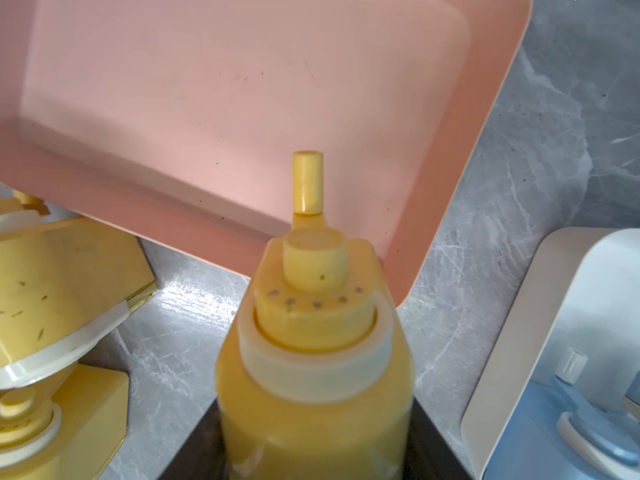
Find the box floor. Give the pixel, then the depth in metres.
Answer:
(223, 88), 0.179 metres

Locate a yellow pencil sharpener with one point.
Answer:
(314, 360)

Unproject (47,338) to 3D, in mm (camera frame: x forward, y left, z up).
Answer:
(130, 121, -41)

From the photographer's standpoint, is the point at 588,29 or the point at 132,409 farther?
the point at 132,409

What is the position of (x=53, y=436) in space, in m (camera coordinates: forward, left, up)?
(0.162, 0.146, -0.100)

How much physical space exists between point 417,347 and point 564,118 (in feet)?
0.56

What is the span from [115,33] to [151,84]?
1.32 inches

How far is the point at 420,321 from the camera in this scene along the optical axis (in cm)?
21.6

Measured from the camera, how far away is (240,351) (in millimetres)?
62

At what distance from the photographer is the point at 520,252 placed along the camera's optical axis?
20.6 centimetres

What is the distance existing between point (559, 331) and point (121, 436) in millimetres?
331

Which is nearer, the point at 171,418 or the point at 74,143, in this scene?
the point at 74,143

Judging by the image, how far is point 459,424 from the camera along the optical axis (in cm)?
23.4

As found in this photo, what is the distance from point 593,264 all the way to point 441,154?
0.13 m

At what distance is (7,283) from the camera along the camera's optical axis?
12.2cm

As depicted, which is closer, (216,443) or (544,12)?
(216,443)

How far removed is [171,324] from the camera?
0.21m

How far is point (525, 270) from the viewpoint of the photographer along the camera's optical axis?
0.21 metres

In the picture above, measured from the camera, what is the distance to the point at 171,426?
23.3 cm
